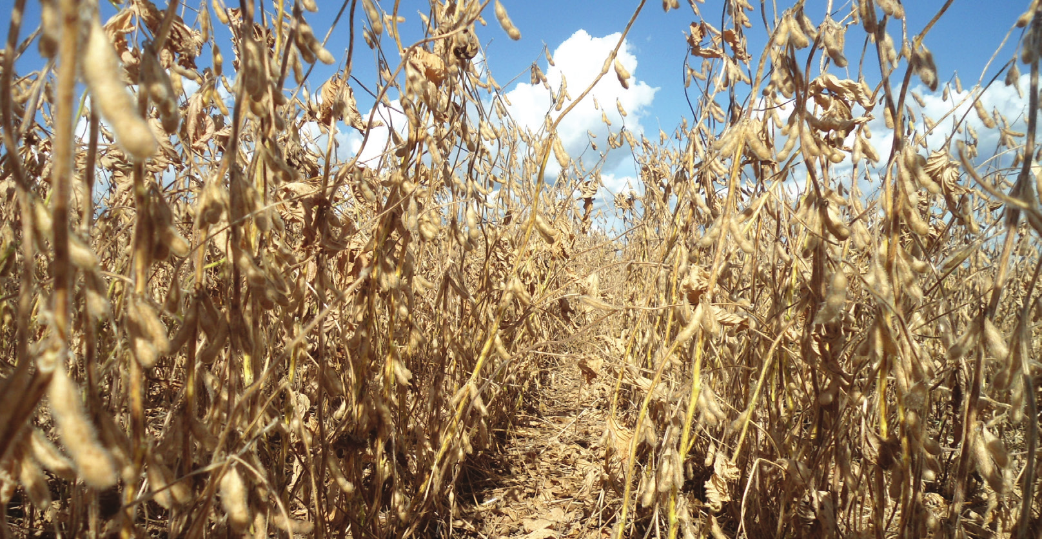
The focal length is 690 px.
Seen from the camera, the pod with seeds inside located at (113, 95) lies at a depth of twenty-two centimetres.
